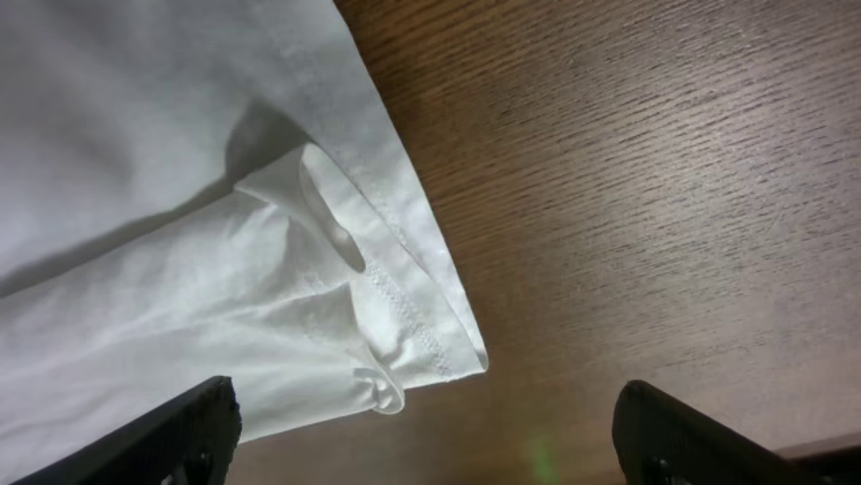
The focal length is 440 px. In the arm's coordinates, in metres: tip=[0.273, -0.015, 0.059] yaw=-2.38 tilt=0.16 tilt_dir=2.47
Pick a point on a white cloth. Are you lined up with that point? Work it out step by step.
White cloth: at (276, 283)
Spot straight below the gripper: (423, 228)
Gap right in the image: about -0.056 m
Gap up in the image: about -0.024 m
Image right, in the arm's axes = (cos(yaw), sin(yaw)) = (cos(-2.38), sin(-2.38)) = (-0.724, -0.690)
Image up, in the arm's axes = (-sin(yaw), cos(yaw)) = (0.690, -0.724)
Move = gap right * image right + gap up * image up = -0.056 * (-0.724, -0.690) + (-0.024) * (0.690, -0.724) = (0.024, 0.056) m
New position = tip + move = (0.273, -0.015) + (0.024, 0.056) = (0.297, 0.041) m
Distance to move = sqrt(0.024^2 + 0.056^2) = 0.061 m
Lined up (within 0.02 m)? 0.061 >= 0.02, so no
